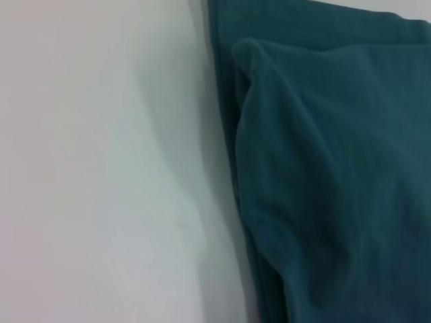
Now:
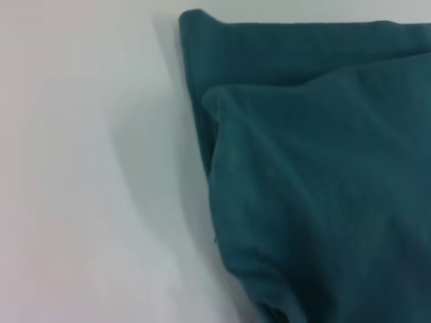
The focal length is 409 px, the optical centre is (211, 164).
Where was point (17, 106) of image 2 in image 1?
[45, 29]
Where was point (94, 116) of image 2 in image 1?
[121, 52]
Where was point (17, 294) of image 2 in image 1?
[35, 207]
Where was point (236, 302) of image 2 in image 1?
[244, 245]
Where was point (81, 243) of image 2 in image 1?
[101, 169]
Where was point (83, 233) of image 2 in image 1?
[103, 160]
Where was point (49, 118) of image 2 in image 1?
[77, 45]
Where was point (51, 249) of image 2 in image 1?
[72, 170]
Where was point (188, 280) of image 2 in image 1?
[201, 219]
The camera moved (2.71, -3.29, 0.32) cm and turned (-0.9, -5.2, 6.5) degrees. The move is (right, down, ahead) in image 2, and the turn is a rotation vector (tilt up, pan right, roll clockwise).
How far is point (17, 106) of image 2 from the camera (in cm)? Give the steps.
Match in image 1: (45, 29)
Lens distortion: small
Corrected for the turn = (45, 29) rotated by (0.9, 5.2, -6.5) degrees = (72, 44)
Disparity in y = 44 - 106 = -62 px
Pixels from centre = 44 - 164 = -120 px
Depth = (focal length * move down - pixels from centre * move ahead) / disparity = (409 * (-3.29) - (-120) * 0.32) / (-62) = (-1345.61 - (-38.4)) / (-62) = -1307.21 / (-62) = 21.1 cm
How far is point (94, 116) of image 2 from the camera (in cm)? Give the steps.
Match in image 1: (121, 52)
Lens distortion: small
Corrected for the turn = (121, 52) rotated by (0.9, 5.2, -6.5) degrees = (147, 56)
Disparity in y = 56 - 116 = -60 px
Pixels from centre = 56 - 164 = -108 px
Depth = (focal length * move down - pixels from centre * move ahead) / disparity = (409 * (-3.29) - (-108) * 0.32) / (-60) = (-1345.61 - (-34.56)) / (-60) = -1311.05 / (-60) = 21.9 cm
